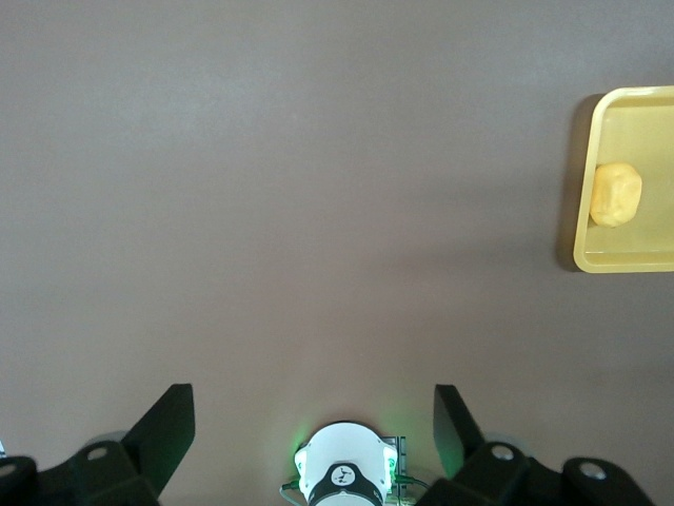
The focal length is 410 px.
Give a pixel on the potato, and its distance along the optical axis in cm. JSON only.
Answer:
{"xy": [616, 194], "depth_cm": 56.2}

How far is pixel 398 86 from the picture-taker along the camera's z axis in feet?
1.870

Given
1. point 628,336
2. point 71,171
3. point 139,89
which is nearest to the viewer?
point 139,89

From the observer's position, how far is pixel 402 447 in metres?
0.735

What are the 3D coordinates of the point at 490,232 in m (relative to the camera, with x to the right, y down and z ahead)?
(0.229, -0.038, 0.623)

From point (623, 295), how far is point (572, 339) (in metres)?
0.104

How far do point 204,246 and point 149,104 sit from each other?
220 millimetres

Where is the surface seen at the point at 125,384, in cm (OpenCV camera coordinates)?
(-38.0, 22.5, 71.9)

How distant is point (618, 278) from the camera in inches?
25.00

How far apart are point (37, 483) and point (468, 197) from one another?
0.592 metres

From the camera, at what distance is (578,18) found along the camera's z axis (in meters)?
0.539

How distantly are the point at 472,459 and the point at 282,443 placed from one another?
28.02 inches

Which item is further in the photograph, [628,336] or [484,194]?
[628,336]

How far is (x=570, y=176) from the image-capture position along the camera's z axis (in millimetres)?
596

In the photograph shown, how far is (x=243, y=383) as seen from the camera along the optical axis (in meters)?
0.709

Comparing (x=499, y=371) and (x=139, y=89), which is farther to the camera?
(x=499, y=371)

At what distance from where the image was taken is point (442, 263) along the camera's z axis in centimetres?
63.8

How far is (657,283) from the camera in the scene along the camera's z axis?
24.99 inches
